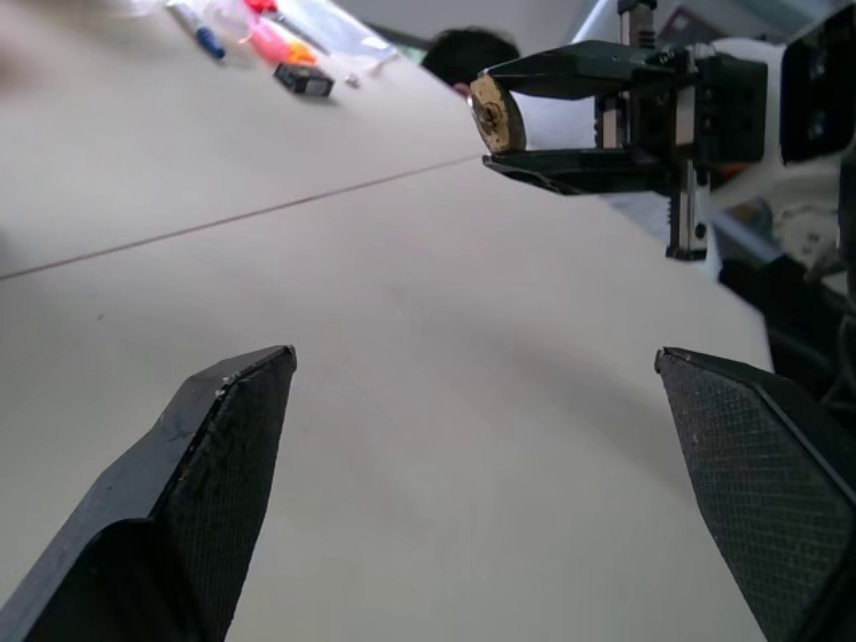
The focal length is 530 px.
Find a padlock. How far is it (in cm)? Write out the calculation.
Location: (499, 114)
Opposite edges: (482, 74), (510, 152)
Apparent size = sqrt((510 - 482)**2 + (152 - 74)**2) = 83 px
True size ~ 2.8 cm
Depth = focal length * true size / apparent size = 530 * 2.8 / 83 = 17.9 cm
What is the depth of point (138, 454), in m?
0.06
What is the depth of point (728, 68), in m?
0.19
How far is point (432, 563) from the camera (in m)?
0.20
